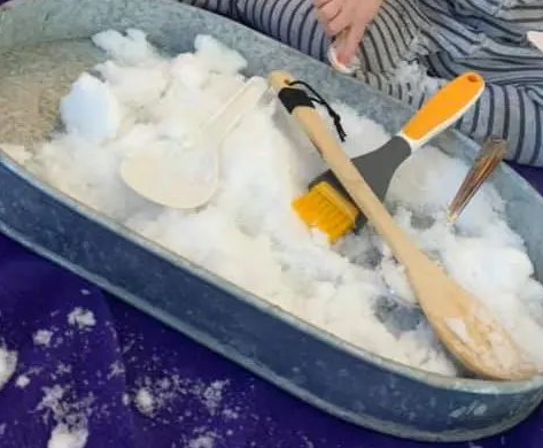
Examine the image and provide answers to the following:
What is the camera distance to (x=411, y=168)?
0.66 metres

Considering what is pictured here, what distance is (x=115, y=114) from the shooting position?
0.61 meters

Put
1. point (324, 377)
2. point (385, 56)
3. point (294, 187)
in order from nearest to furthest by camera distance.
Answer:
point (324, 377) → point (294, 187) → point (385, 56)

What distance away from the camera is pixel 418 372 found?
458 mm

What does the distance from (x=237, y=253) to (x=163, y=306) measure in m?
0.05

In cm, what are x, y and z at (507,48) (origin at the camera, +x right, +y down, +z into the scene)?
(23, -17, 88)

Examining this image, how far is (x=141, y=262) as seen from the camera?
1.66 ft

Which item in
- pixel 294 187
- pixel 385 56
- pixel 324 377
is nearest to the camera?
pixel 324 377

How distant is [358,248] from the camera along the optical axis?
585 mm

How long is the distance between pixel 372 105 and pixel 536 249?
0.54 feet

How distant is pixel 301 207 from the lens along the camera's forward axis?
0.58 metres

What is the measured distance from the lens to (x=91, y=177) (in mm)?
575

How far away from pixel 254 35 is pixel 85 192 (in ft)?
0.68

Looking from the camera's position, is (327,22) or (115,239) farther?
(327,22)

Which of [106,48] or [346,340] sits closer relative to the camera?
[346,340]

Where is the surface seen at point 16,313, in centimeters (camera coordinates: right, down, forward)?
(-14, 5, 53)

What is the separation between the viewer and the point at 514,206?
25.3 inches

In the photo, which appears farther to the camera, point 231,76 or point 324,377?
point 231,76

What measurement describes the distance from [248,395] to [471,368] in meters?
0.12

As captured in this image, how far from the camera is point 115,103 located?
61cm

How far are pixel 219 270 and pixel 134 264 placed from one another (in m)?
0.05

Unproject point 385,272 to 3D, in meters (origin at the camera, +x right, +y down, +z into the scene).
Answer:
(0.07, 0.03, 0.56)

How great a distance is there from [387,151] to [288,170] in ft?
0.22
